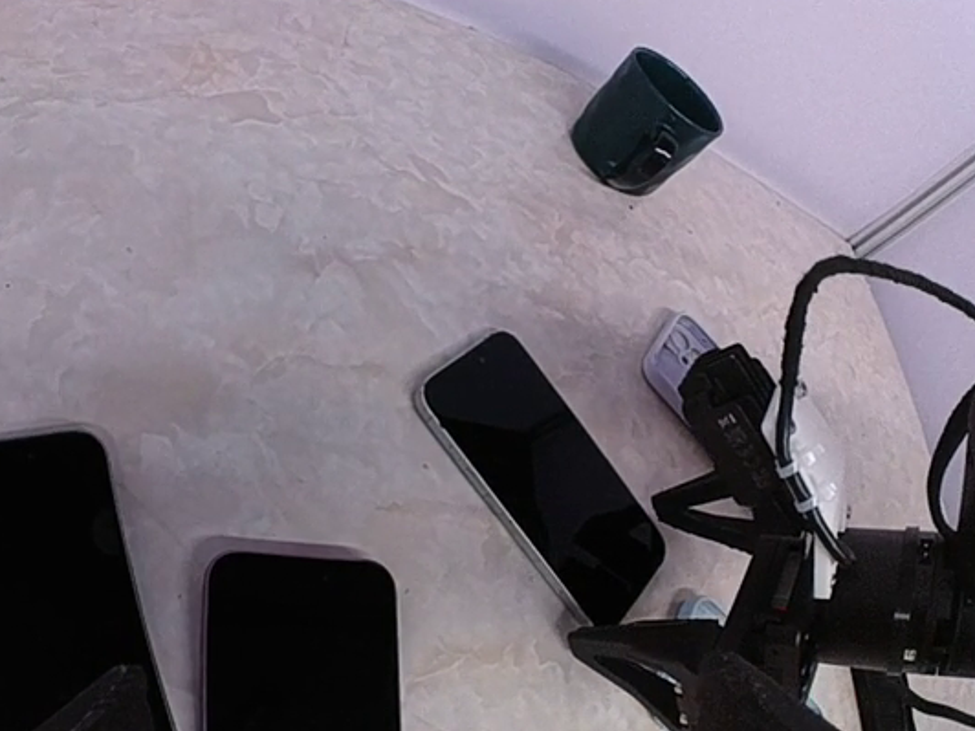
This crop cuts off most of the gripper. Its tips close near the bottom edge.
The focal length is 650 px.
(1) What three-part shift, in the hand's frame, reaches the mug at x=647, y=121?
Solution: Go 158 mm right, 73 mm up and 372 mm forward.
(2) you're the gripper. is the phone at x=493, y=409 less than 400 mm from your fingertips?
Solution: Yes.
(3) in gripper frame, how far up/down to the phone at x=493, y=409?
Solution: The gripper's vertical error to the phone at x=493, y=409, expressed in its own frame, is 55 mm down.
